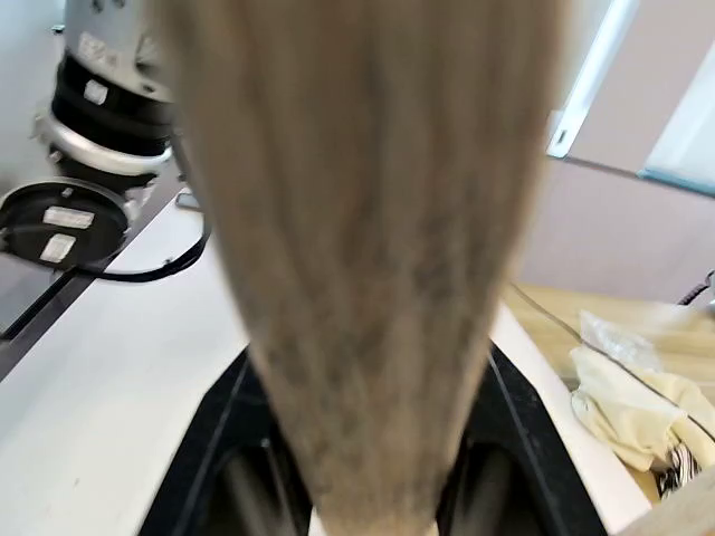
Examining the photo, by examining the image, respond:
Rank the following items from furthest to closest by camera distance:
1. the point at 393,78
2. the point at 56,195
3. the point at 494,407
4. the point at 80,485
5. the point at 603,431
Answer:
the point at 603,431 > the point at 80,485 > the point at 56,195 > the point at 494,407 > the point at 393,78

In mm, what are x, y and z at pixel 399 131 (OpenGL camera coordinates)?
(4, 18, -42)

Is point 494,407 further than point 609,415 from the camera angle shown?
No

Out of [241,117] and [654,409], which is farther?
[654,409]

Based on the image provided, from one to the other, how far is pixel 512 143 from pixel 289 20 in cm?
2.9

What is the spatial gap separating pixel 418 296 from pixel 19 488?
0.406 meters

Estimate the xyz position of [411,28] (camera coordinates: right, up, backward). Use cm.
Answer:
(0.5, 2.8, -3.8)

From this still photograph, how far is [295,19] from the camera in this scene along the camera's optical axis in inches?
1.47

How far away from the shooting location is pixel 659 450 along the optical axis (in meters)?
0.410

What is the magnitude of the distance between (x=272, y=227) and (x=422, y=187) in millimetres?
21

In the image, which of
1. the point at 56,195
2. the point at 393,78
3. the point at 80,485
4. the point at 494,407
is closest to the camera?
the point at 393,78

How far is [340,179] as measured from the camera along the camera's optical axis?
44mm

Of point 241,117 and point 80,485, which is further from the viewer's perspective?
point 80,485

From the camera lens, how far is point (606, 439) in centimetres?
43.7

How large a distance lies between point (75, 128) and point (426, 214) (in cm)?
24.9

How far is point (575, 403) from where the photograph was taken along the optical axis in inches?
19.08

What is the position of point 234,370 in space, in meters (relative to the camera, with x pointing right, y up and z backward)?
(-0.025, -0.018, -0.066)

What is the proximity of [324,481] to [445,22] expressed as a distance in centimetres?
7.4

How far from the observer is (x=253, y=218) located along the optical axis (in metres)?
0.046

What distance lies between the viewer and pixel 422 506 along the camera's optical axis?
0.219ft

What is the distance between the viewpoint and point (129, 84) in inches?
7.19

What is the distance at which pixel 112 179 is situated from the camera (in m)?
0.218

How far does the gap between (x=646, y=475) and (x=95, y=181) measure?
2.168 ft
